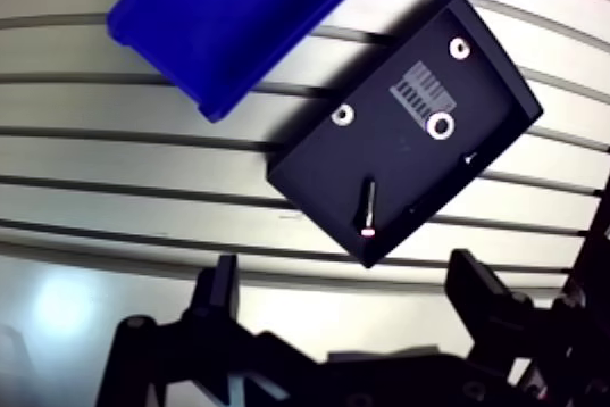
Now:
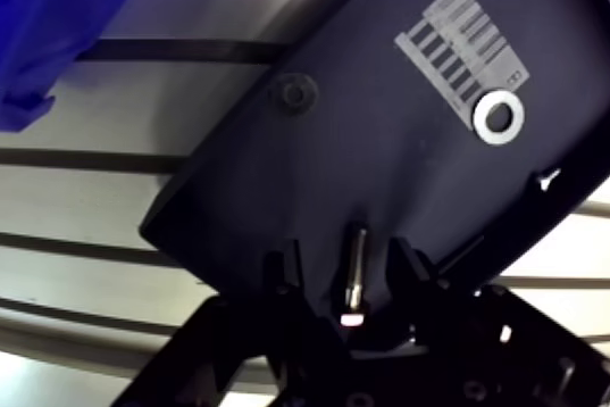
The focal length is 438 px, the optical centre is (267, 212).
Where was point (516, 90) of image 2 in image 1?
[449, 112]
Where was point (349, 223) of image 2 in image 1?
[365, 179]
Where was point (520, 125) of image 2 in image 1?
[452, 129]
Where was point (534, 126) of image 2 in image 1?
[460, 130]
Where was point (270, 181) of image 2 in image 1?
[327, 156]
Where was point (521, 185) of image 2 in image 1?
[455, 160]
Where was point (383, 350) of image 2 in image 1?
[382, 255]
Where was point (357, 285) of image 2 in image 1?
[369, 213]
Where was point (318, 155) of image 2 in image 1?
[351, 143]
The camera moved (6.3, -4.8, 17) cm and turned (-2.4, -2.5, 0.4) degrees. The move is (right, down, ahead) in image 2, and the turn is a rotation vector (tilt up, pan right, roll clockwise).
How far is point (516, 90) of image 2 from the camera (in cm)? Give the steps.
Match in image 1: (449, 112)
Lens distortion: too large to triangulate
Depth ≈ 15.3 cm
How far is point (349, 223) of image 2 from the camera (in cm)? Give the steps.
Match in image 1: (365, 179)
Lens distortion: small
Corrected for the turn = (365, 179) rotated by (2.4, 2.5, -0.4) degrees = (385, 159)
Disparity in y = 159 - 223 = -64 px
Pixels from centre = 159 - 212 = -53 px
Depth = (focal length * move down - pixels from centre * move ahead) / disparity = (438 * (-4.8) - (-53) * 17) / (-64) = (-2102.4 - (-901)) / (-64) = -1201.4 / (-64) = 18.8 cm
